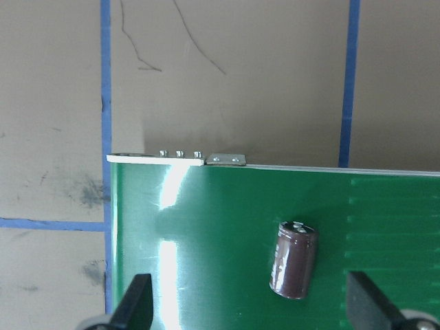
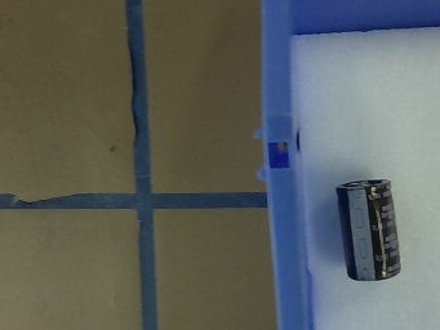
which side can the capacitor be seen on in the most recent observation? right
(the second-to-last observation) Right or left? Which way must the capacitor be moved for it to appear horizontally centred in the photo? left
